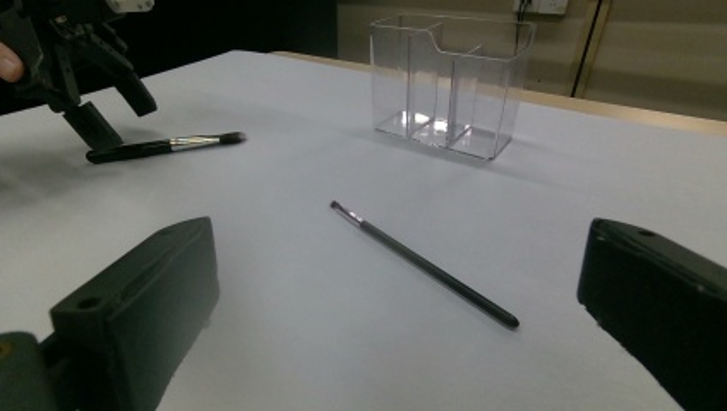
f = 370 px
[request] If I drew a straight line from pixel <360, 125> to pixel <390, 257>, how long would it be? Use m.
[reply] It's about 0.197 metres.
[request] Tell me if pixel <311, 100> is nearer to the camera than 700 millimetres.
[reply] yes
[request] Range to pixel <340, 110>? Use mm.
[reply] Estimated at 427 millimetres.
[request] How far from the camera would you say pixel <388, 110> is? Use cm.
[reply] Maybe 35.6 centimetres.
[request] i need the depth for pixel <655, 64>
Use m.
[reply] It's 1.164 metres away.
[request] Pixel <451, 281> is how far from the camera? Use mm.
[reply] It's about 209 millimetres away.
